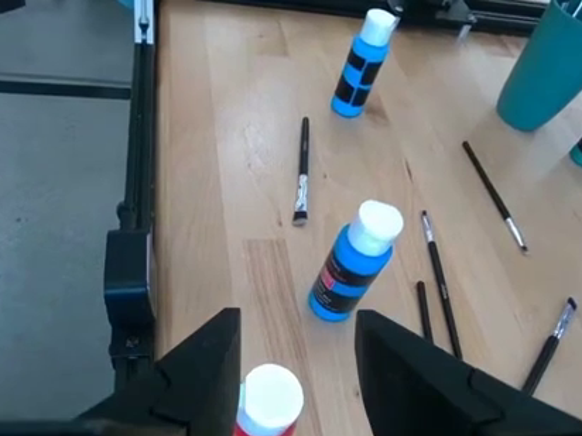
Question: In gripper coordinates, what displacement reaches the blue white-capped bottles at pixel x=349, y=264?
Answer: 43 millimeters to the right, 50 millimeters down, 161 millimeters forward.

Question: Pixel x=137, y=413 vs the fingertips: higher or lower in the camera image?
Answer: Lower.

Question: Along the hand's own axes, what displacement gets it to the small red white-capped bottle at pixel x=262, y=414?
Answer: 10 millimeters to the left, 71 millimeters down, 54 millimeters forward.

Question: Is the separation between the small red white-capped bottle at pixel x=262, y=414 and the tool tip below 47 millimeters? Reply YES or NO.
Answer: NO.

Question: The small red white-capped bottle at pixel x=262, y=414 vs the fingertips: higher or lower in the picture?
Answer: Lower.

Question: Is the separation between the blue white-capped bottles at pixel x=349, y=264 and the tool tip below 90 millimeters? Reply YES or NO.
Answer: NO.

